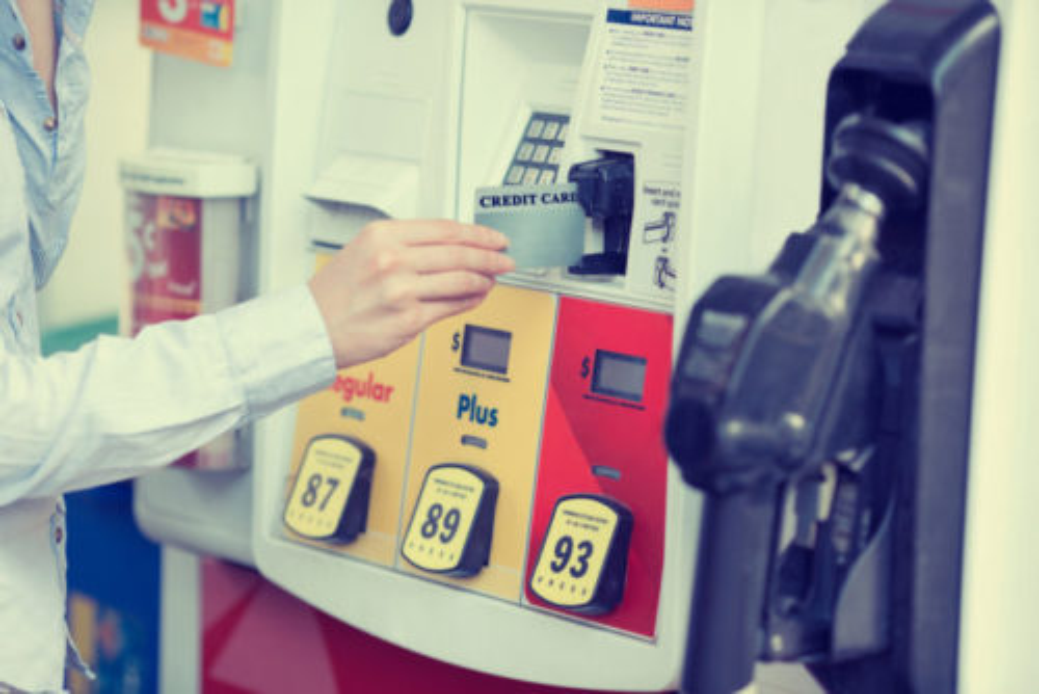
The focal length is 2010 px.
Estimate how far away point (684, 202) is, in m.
1.31
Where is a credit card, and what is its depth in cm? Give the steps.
Location: (535, 221)
Opposite edges: (476, 196), (582, 244)
Apparent span = √((582 − 476)² + (244 − 196)²) = 116 px
Real span ≈ 7.8 cm
Depth = focal length × real span / apparent span = 2010 × 7.8 / 116 = 135.2 cm
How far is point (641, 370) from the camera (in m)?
1.37
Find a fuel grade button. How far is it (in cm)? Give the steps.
Location: (584, 555)
Opposite edges: (568, 609), (601, 497)
Apparent span = √((601 − 568)² + (609 − 497)²) = 117 px
Real span ≈ 8.0 cm
Depth = focal length × real span / apparent span = 2010 × 8.0 / 117 = 137.4 cm
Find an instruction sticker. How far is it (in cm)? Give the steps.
Location: (645, 69)
Opposite edges: (634, 125), (653, 11)
Apparent span = √((653 − 634)² + (125 − 11)²) = 116 px
Real span ≈ 7.8 cm
Depth = focal length × real span / apparent span = 2010 × 7.8 / 116 = 135.2 cm
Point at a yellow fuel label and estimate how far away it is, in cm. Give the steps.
Location: (487, 418)
Opposite edges: (483, 593), (499, 285)
Apparent span = √((499 − 483)² + (593 − 285)²) = 308 px
Real span ≈ 22.0 cm
Depth = focal length × real span / apparent span = 2010 × 22.0 / 308 = 143.6 cm
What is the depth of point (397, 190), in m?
1.48
